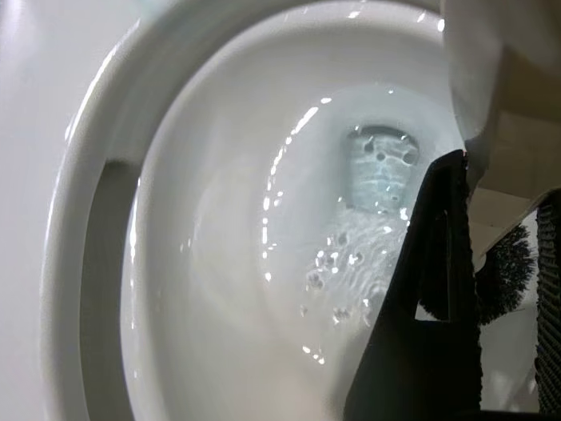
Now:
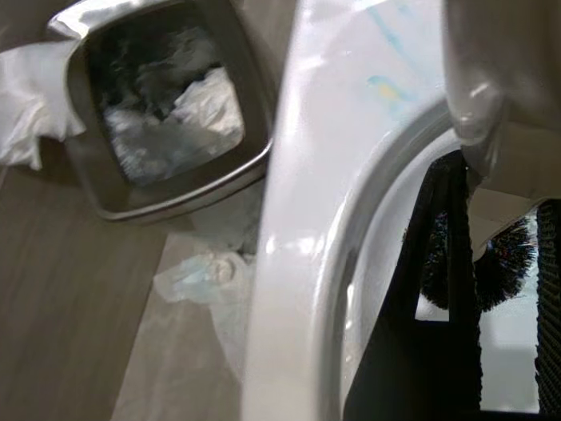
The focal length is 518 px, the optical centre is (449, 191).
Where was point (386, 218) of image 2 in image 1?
[177, 131]
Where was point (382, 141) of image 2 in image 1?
[127, 34]
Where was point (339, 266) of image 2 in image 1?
[83, 178]
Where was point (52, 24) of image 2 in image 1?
out of view
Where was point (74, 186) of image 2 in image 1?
out of view
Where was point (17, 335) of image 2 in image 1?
out of view
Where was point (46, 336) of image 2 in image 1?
out of view
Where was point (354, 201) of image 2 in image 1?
[95, 104]
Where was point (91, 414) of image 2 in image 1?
out of view
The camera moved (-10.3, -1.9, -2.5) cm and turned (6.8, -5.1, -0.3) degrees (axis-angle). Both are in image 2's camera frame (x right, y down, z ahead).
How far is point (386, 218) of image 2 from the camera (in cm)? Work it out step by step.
Same point in image 1: (177, 131)
Lens distortion: small
Corrected for the turn = (177, 131) rotated by (-6.8, 5.1, 0.3) degrees = (235, 193)
Parallax in x = 235 - 386 = -151 px
Pixels from centre = 235 - 449 = -214 px
Depth = (focal length * move right - pixels from centre * move ahead) / parallax = (518 * (-10.3) - (-214) * (-2.5)) / (-151) = (-5335.4 - 535) / (-151) = -5870.4 / (-151) = 38.9 cm
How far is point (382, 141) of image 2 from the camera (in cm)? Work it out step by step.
Same point in image 1: (127, 34)
Lens distortion: small
Corrected for the turn = (127, 34) rotated by (-6.8, 5.1, 0.3) degrees = (196, 104)
Parallax in x = 196 - 382 = -186 px
Pixels from centre = 196 - 449 = -253 px
Depth = (focal length * move right - pixels from centre * move ahead) / parallax = (518 * (-10.3) - (-253) * (-2.5)) / (-186) = (-5335.4 - 632.5) / (-186) = -5967.9 / (-186) = 32.1 cm
